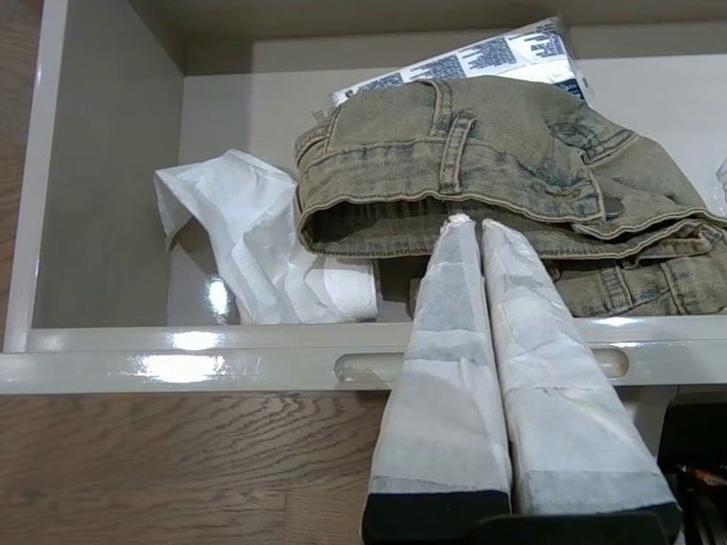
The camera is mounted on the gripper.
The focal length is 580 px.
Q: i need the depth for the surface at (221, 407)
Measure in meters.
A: Close to 0.883 meters.
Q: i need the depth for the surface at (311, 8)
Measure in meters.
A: Close to 0.479 meters.
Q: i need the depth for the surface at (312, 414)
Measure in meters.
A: Close to 0.859 meters.
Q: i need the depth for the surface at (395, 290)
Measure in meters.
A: Close to 0.429 meters.
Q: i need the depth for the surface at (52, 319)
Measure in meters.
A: Close to 0.374 meters.
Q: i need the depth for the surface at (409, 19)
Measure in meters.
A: Close to 0.489 meters.
